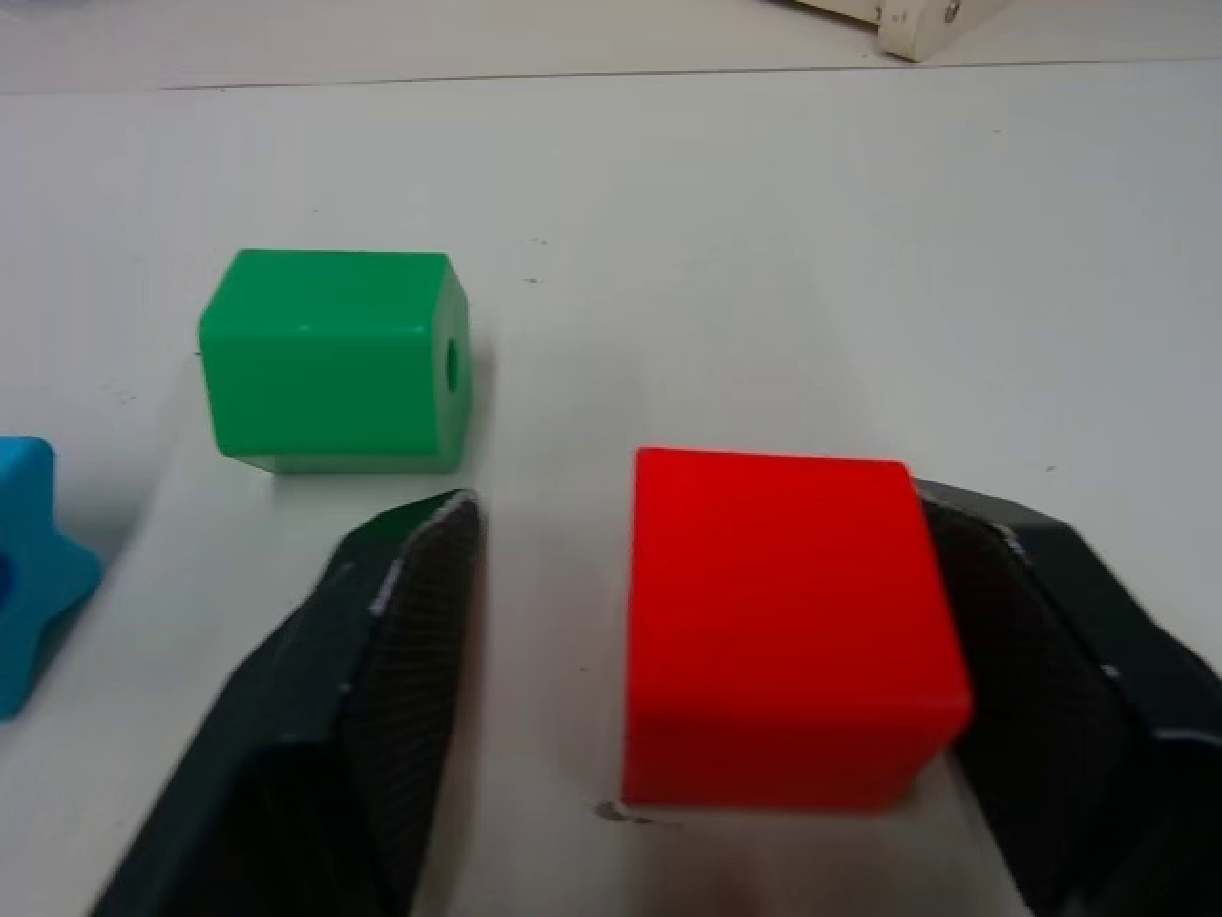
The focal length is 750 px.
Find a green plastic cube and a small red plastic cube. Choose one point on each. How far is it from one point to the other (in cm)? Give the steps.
Green plastic cube: at (337, 358), depth: about 9.5 cm
Small red plastic cube: at (787, 619), depth: about 7.0 cm
Gap in the image plane: about 5.8 cm
Depth gap = 9.5 - 7.0 = 2.5 cm
Straight-line distance = sqrt(gap in the image plane^2 + depth gap^2) = sqrt(5.8^2 + 2.5^2) = 6.3 cm
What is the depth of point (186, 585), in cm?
10.5
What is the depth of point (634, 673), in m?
0.067
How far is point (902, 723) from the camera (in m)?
0.067
